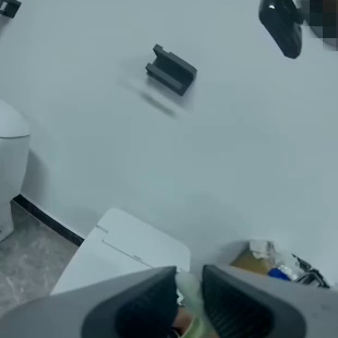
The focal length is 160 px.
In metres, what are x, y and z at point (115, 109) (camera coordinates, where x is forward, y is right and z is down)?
(0.686, -0.228, -0.256)

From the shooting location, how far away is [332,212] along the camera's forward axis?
2.146 feet

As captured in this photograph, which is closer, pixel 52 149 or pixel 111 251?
pixel 111 251

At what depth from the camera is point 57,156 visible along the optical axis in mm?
779

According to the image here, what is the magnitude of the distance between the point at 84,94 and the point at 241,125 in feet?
2.280

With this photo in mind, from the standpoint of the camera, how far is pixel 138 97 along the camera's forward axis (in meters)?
0.662

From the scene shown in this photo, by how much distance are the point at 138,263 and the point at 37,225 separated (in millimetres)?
839

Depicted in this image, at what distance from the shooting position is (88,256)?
438 millimetres

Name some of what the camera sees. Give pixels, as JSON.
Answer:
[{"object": "green handle", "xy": [191, 292]}]

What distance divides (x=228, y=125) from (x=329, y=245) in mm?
1051

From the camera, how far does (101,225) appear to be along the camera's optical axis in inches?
22.26

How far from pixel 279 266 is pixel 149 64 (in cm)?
103.2

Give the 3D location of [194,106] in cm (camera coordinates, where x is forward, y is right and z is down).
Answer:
(64.3, 10.0, -25.6)

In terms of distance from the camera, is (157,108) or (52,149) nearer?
(157,108)

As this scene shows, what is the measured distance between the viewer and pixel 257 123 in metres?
0.620

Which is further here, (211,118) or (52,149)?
(52,149)

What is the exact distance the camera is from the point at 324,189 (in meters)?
0.634

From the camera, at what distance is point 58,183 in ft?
2.698
